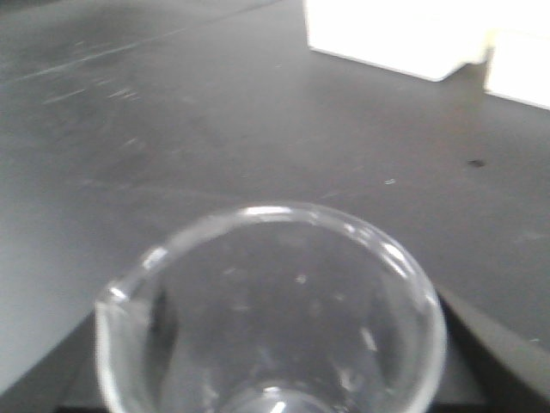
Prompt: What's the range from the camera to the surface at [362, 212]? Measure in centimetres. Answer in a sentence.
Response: I'd estimate 20.1cm.

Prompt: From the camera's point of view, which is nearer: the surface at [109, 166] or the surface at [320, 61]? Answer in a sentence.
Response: The surface at [109, 166] is the nearer one.

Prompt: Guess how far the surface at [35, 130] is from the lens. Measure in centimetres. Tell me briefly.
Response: Around 28.6cm.

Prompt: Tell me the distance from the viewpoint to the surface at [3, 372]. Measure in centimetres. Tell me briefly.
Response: Somewhere near 14.4cm.

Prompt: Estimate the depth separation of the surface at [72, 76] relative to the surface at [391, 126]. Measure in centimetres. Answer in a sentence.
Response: It's 9.8cm deeper.

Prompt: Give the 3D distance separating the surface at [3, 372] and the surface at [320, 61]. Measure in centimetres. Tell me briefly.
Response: roughly 29.2cm

